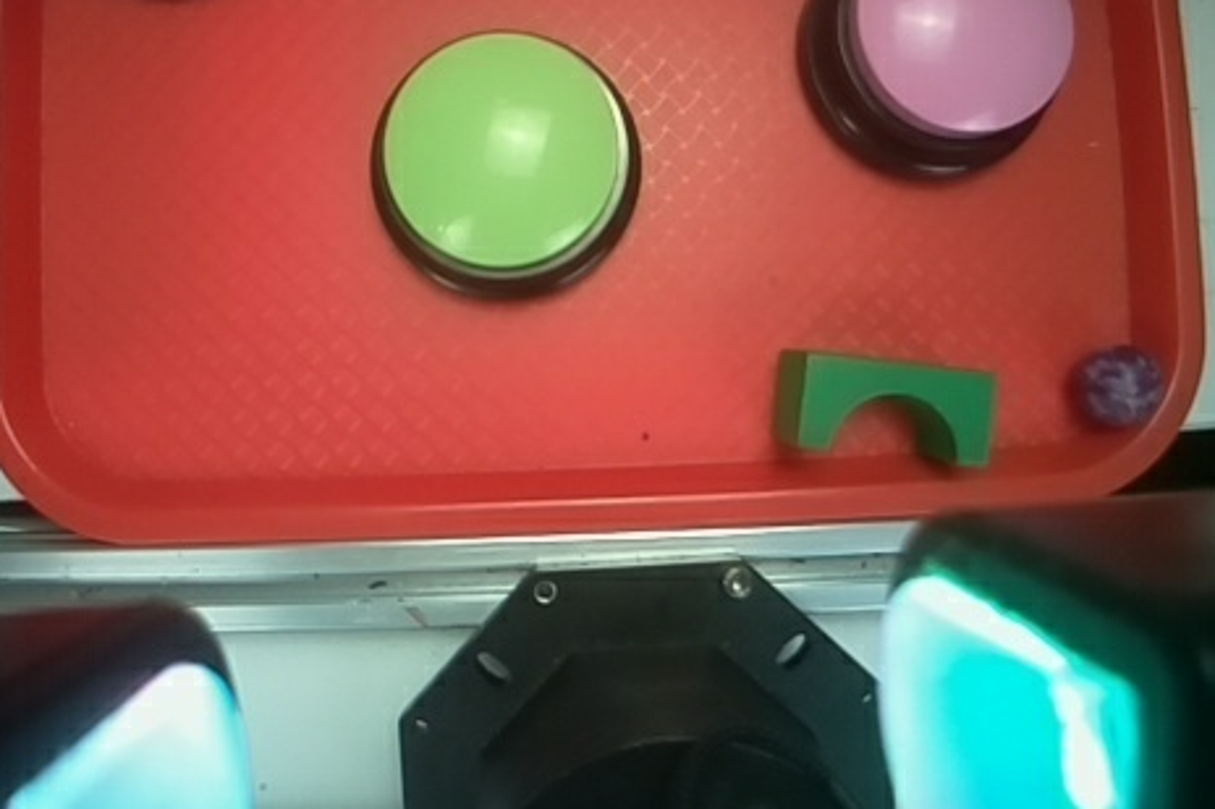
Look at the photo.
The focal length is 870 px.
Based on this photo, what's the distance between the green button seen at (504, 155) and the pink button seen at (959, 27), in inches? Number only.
6

